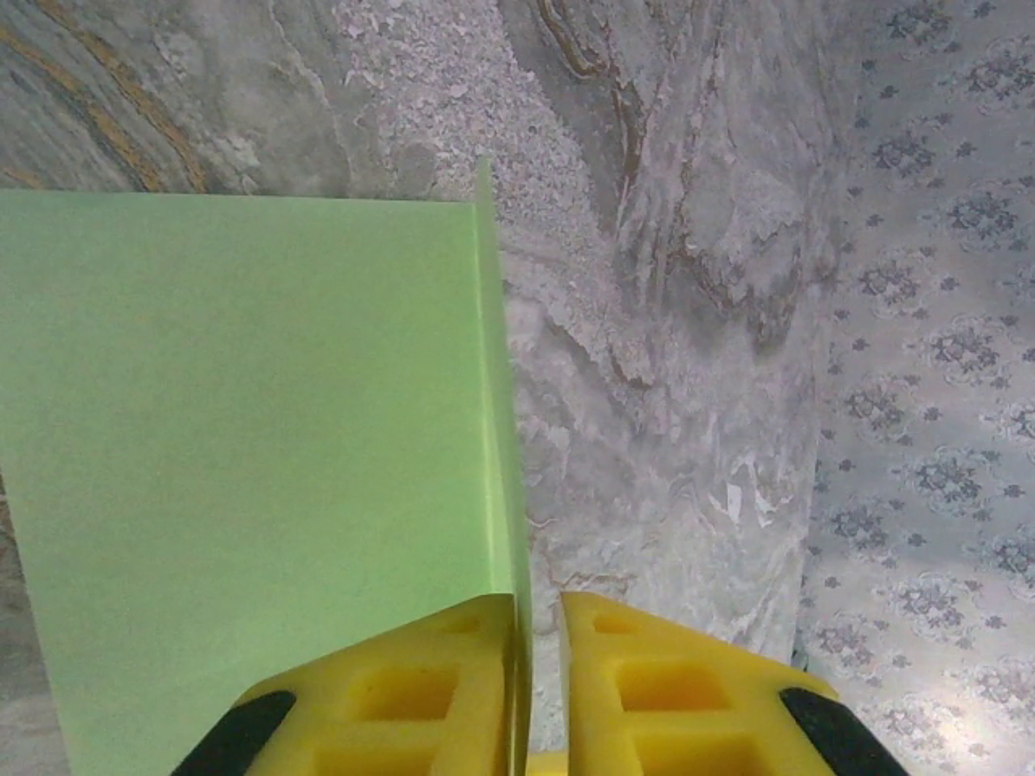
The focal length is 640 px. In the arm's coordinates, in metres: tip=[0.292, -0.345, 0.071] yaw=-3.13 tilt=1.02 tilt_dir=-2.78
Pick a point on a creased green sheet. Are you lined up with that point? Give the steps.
Creased green sheet: at (253, 456)
Where the gripper would land if lowered straight down: (326, 555)
Error right in the picture: about -0.012 m
Error up in the picture: about 0.021 m
Picture right, in the arm's axes = (cos(yaw), sin(yaw)) = (cos(-3.13), sin(-3.13)) = (-1.000, -0.012)
Picture up, in the arm's axes = (-sin(yaw), cos(yaw)) = (0.012, -1.000)
Move = error right * picture right + error up * picture up = -0.012 * (-1.000, -0.012) + 0.021 * (0.012, -1.000) = (0.012, -0.021) m
Target = tip + move = (0.292, -0.345) + (0.012, -0.021) = (0.304, -0.366) m
Distance to move = sqrt(0.012^2 + (-0.021)^2) = 0.024 m
Lined up (within 0.02 m)? 0.024 >= 0.02, so no
